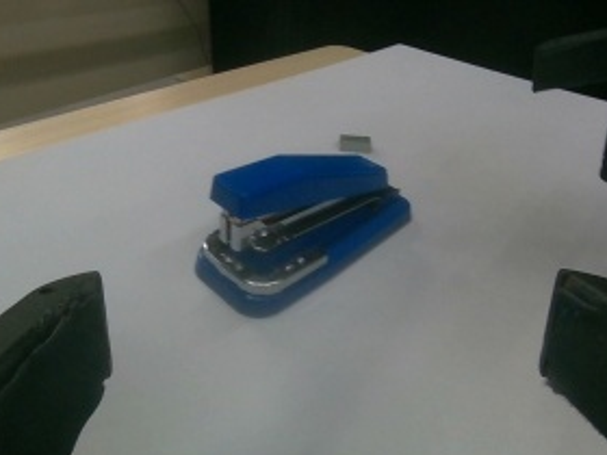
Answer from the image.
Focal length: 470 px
From the image, estimate how long the blue stapler near (311, 206) really is. -> 11.4 cm
The blue stapler near (311, 206) — how wide is it in reality? -> 6.8 cm
